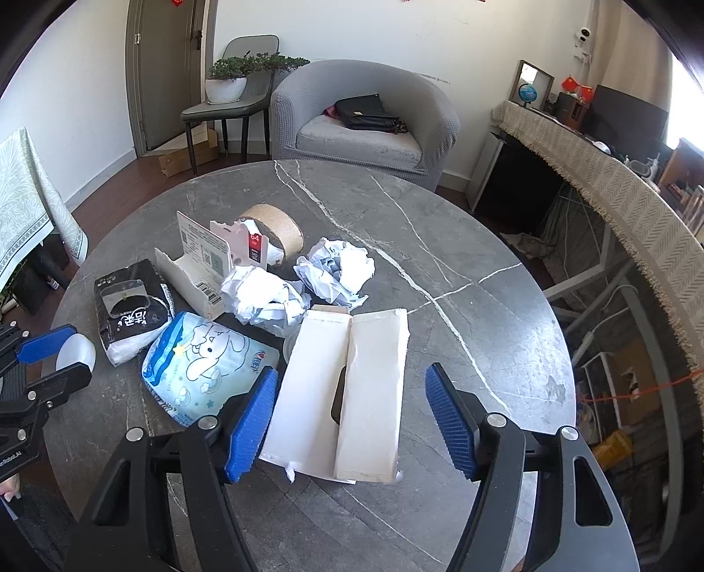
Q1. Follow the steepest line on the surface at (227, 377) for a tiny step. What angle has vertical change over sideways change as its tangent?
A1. Approx. 12°.

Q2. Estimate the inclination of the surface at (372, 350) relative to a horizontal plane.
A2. Approx. 21°.

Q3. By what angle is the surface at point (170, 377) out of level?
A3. Approx. 9°.

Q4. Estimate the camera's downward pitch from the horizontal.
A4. Approx. 48°.

